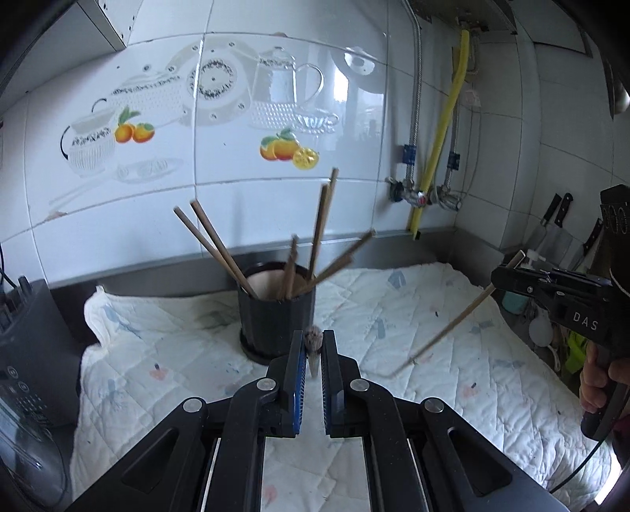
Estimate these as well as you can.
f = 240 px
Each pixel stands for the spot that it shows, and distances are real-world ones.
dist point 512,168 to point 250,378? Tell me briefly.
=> Looks like 71.6 cm.
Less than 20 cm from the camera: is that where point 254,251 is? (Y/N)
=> N
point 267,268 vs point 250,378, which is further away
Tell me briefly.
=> That would be point 267,268.
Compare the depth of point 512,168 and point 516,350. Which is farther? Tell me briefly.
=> Point 512,168 is the more distant one.
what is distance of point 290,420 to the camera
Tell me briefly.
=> The camera is 6.8 cm from point 290,420.
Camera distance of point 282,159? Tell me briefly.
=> Approximately 35.0 cm.
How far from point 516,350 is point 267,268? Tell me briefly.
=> Roughly 49.6 cm.
